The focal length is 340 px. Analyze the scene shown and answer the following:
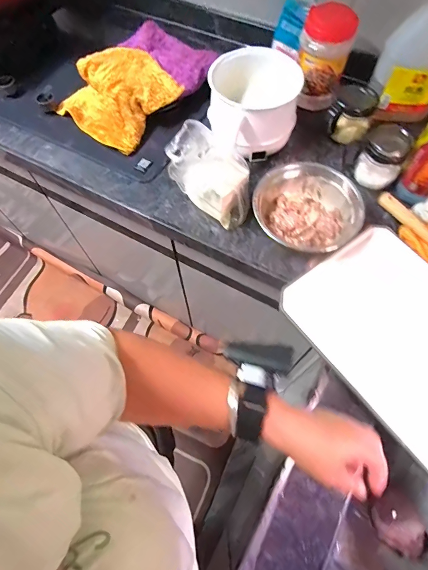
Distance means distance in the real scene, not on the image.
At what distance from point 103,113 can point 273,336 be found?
0.874m

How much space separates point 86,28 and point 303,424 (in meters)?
1.043

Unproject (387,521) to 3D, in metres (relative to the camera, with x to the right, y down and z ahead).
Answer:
(0.271, 0.371, 0.530)

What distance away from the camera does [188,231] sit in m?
0.625

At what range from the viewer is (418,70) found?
0.620m

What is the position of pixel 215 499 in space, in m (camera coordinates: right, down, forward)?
(0.005, 0.666, 1.048)

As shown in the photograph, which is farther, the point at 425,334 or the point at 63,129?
the point at 63,129

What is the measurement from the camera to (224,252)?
60.8cm

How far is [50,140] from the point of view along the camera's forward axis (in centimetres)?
72.1

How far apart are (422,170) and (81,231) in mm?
1372

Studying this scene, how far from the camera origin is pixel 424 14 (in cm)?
56.0

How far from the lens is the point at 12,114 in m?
0.748

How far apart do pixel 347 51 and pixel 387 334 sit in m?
0.530

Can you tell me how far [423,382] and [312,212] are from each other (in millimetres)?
330

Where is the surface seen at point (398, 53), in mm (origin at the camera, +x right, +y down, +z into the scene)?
(331, -416, 607)

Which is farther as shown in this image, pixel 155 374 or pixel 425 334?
pixel 425 334

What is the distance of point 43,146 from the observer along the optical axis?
707 millimetres

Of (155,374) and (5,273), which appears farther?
(5,273)

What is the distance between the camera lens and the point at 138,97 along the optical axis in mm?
670

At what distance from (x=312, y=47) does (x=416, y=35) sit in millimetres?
172

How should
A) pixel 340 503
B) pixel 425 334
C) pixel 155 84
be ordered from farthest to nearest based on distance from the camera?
1. pixel 155 84
2. pixel 425 334
3. pixel 340 503

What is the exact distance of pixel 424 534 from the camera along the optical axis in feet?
1.673

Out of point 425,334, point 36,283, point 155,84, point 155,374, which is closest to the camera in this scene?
point 155,374
